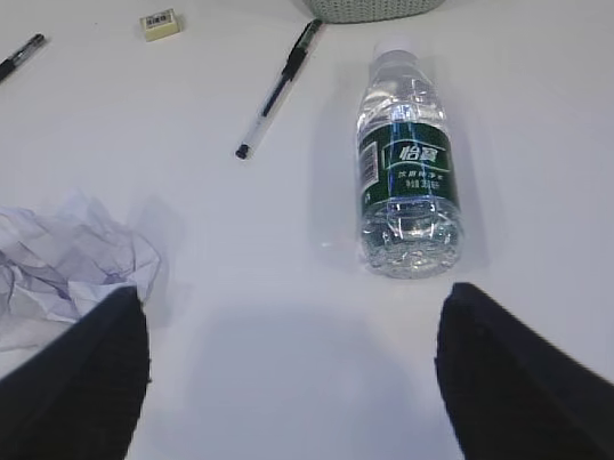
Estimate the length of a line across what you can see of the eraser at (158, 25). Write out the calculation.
Real size: about 3.4 cm
Endpoints: (143, 31), (179, 19)
Size in the image = sqrt((179 - 143)^2 + (31 - 19)^2) = 38 px
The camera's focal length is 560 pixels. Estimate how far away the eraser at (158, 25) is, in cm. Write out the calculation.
Distance from the camera = focal length * real size / size in the image = 560 * 3.4 / 38 = 50.1 cm
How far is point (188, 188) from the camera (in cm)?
42.0
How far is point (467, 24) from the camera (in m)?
0.468
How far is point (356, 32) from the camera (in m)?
0.485
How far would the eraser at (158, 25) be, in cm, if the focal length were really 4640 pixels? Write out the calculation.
Distance from the camera = focal length * real size / size in the image = 4640 * 3.4 / 38 = 415.2 cm
